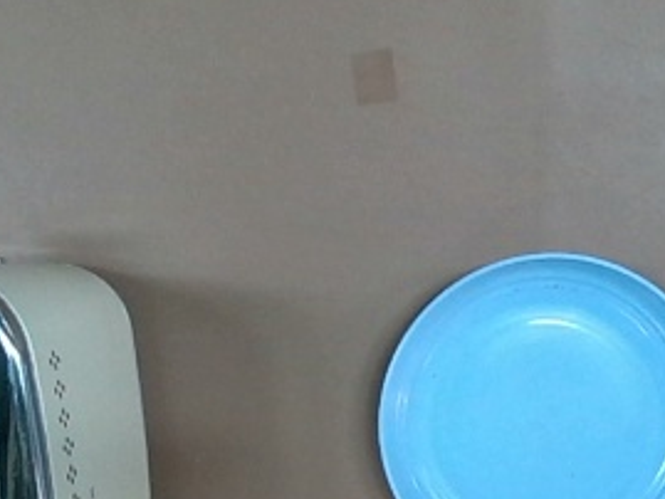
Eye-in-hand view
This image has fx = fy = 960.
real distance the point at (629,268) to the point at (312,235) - 189 mm
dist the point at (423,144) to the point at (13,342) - 272 mm
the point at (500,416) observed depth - 560 mm
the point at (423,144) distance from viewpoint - 574 mm
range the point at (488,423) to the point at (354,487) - 91 mm
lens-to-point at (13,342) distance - 403 mm
